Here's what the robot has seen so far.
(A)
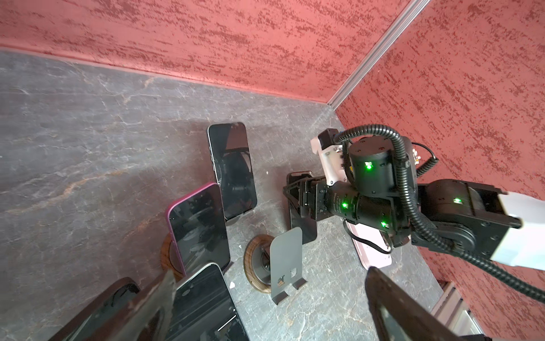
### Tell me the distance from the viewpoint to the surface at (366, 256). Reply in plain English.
In this image, the depth of the surface at (366, 256) is roughly 456 mm.

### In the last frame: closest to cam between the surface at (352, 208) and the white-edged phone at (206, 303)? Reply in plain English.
Looking at the surface at (352, 208) and the white-edged phone at (206, 303), the camera sits closer to the white-edged phone at (206, 303).

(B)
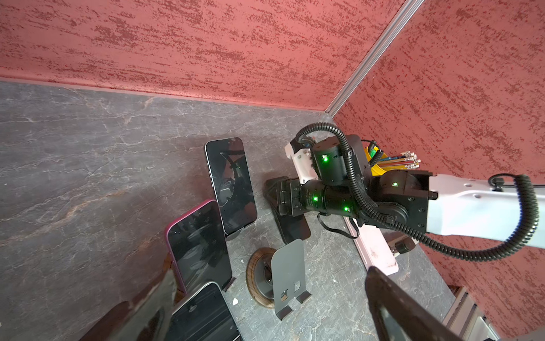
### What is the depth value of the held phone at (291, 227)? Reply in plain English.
The held phone at (291, 227) has a depth from the camera of 433 mm.

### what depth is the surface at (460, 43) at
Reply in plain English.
The camera is separated from the surface at (460, 43) by 530 mm.

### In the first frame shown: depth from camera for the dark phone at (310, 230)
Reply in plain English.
The camera sees the dark phone at (310, 230) at a depth of 405 mm.

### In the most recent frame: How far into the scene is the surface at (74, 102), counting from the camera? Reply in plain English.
Looking through the camera, the surface at (74, 102) is about 387 mm away.

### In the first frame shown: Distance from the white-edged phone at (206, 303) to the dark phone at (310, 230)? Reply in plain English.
The distance of the dark phone at (310, 230) from the white-edged phone at (206, 303) is about 265 mm.

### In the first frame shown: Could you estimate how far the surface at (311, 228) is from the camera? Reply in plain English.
From where the picture was taken, the surface at (311, 228) is about 409 mm away.

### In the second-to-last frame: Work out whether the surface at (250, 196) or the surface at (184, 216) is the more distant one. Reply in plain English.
Of the surface at (250, 196) and the surface at (184, 216), the more distant from the viewpoint is the surface at (250, 196).

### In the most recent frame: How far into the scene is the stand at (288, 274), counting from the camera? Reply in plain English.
The distance between the lens and the stand at (288, 274) is 304 mm.

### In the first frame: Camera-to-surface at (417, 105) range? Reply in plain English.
Relative to the camera, the surface at (417, 105) sits at a depth of 633 mm.

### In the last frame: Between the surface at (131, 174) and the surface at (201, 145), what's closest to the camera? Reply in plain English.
Of the two, the surface at (131, 174) and the surface at (201, 145), the one nearest the camera is the surface at (131, 174).

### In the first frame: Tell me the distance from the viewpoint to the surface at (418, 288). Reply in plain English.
The surface at (418, 288) appears at a camera distance of 519 mm.

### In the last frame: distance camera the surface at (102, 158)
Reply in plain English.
The camera is separated from the surface at (102, 158) by 350 mm.

